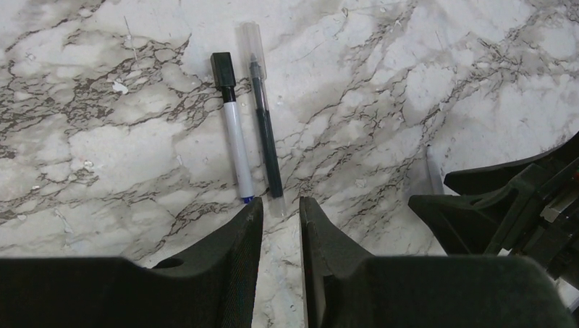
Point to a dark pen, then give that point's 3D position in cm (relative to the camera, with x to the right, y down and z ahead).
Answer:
(266, 135), at (-1.6, -2.0, 22.8)

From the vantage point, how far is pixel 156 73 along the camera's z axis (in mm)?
205

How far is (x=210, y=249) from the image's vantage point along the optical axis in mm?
85

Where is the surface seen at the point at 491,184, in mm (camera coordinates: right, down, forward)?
(166, 17, 252)

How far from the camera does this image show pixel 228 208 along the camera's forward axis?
22.3 cm

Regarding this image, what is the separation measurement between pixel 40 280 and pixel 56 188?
0.187m

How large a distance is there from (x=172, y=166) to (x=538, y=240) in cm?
22.6

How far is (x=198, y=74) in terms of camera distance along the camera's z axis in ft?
0.707

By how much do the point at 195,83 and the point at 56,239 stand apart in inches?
4.95

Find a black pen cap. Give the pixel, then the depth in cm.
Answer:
(223, 68), 21.1 cm

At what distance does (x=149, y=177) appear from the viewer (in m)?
0.203

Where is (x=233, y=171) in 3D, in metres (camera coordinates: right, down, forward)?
(-0.040, 0.005, 0.225)

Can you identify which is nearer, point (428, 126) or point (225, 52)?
point (225, 52)

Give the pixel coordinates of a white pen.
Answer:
[234, 143]

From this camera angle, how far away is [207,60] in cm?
21.8

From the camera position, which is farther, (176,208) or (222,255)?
(176,208)

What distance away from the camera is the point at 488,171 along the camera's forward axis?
0.250m

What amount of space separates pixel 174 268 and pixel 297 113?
18.8 cm

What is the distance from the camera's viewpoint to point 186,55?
0.213 m

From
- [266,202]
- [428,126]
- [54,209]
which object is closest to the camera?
[54,209]

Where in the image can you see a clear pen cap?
(252, 41)
